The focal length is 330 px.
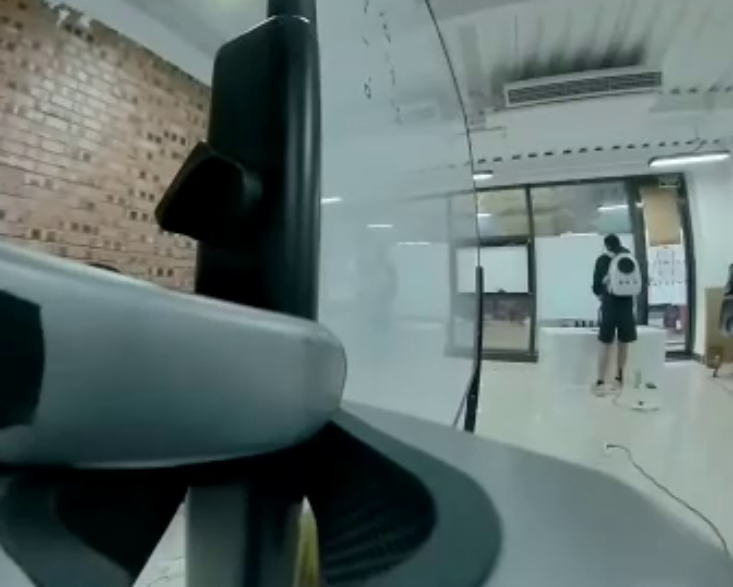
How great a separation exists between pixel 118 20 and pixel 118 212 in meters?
1.04

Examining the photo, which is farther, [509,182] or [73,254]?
[509,182]

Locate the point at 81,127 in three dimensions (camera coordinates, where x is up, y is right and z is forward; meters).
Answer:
(0.706, -1.182, 0.935)

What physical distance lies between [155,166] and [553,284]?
13.490 feet

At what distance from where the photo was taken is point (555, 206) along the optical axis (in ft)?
12.59

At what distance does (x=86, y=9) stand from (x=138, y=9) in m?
0.34

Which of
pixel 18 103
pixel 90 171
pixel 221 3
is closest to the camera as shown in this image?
pixel 18 103

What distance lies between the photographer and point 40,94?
0.73 m

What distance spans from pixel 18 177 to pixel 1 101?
12.78 inches

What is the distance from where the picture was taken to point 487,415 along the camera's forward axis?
259.4 centimetres

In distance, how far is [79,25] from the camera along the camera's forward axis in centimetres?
79.7

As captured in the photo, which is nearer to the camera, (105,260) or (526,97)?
(105,260)

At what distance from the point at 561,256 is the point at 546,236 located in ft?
0.93

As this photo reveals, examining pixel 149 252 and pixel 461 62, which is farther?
pixel 461 62

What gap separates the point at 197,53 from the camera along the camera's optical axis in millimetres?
1504

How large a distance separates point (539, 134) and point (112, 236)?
3888 mm

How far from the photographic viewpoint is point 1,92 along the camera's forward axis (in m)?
0.57

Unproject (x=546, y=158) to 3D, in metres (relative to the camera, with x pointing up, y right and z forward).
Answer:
(1.510, 2.222, 3.754)

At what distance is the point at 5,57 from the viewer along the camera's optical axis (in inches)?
21.49

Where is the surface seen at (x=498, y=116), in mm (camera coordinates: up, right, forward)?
(1410, 1174, 2581)

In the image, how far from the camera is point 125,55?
106.4 cm

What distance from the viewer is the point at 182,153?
4.900 feet

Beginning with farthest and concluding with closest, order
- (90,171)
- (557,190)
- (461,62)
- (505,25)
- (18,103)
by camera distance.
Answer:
(557,190) → (461,62) → (505,25) → (90,171) → (18,103)
